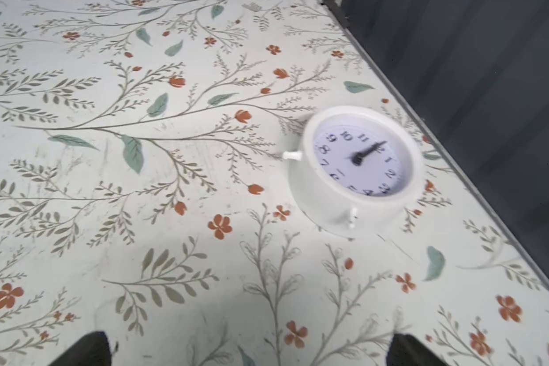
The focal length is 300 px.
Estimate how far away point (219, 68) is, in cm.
30.2
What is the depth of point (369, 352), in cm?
17.2
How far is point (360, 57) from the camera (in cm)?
34.2
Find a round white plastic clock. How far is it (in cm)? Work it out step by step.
Pixel: (357, 171)
Opposite edges: (306, 123), (398, 215)
Size in pixels = sqrt((398 - 306)^2 + (215 - 123)^2) = 130 px
Physical size ≈ 8.4 cm
Distance = focal length * physical size / size in pixels = 300 * 8.4 / 130 = 19.4 cm
